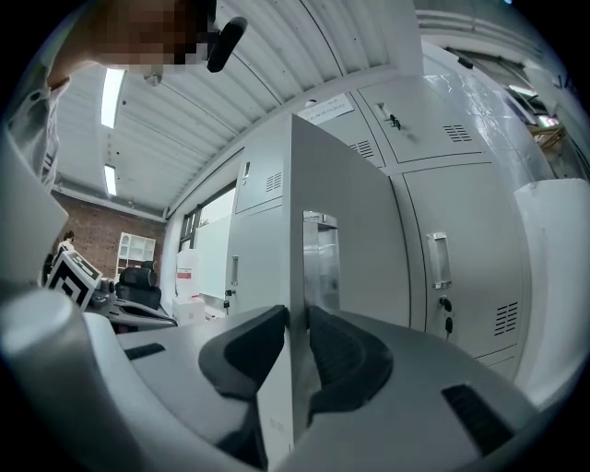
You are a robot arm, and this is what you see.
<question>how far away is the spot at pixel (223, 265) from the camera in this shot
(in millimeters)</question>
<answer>1810 millimeters.</answer>
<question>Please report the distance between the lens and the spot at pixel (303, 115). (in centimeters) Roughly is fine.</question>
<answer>48 centimeters.</answer>
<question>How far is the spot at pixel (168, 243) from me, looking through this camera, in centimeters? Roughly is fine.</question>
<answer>281 centimeters.</answer>
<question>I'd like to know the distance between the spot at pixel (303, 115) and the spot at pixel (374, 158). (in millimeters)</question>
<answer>397 millimeters.</answer>
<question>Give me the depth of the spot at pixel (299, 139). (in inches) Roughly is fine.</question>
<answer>5 inches.</answer>
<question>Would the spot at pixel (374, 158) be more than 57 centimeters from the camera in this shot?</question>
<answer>No.</answer>
